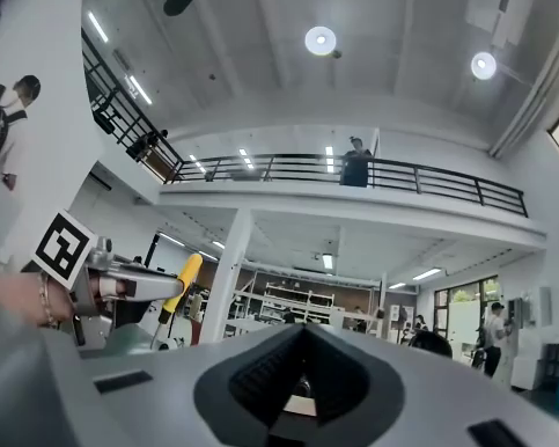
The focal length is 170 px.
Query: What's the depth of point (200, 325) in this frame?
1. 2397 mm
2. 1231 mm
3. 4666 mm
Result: 1. 2397 mm
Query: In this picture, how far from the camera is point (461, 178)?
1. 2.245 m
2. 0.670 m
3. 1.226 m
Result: 1. 2.245 m
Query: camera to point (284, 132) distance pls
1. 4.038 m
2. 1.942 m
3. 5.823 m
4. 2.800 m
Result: 3. 5.823 m
